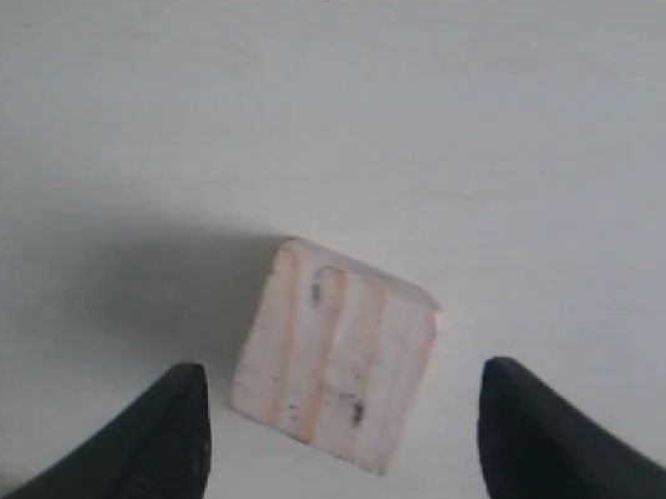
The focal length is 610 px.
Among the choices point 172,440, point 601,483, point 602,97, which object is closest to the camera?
point 601,483

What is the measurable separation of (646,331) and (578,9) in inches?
4.43

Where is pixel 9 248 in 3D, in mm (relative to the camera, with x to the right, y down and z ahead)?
(-118, -1, 226)

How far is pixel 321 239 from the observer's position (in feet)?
0.716

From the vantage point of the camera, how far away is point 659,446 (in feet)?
0.700

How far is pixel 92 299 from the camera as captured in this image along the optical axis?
22.6cm

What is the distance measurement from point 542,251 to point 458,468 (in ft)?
0.270

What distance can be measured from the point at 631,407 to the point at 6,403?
22.5 cm

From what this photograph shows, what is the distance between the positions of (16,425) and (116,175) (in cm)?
10.1

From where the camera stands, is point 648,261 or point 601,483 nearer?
point 601,483

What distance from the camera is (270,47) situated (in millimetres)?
214

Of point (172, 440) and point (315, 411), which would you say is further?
point (315, 411)

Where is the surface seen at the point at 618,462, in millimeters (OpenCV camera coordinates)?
(37, 28, 80)

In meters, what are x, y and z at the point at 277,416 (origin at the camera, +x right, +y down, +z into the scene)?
(-0.015, 0.047, 0.172)

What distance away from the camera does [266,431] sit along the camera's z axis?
0.735 feet

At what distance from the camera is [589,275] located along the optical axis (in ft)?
0.695

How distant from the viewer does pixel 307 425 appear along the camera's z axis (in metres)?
0.171

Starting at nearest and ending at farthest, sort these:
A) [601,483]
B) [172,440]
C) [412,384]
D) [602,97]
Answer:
[601,483] → [172,440] → [412,384] → [602,97]

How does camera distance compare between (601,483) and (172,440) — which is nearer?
(601,483)

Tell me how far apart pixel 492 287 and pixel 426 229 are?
3.1cm

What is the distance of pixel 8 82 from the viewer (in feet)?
0.724

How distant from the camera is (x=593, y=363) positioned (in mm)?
213

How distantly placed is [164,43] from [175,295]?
0.295 feet
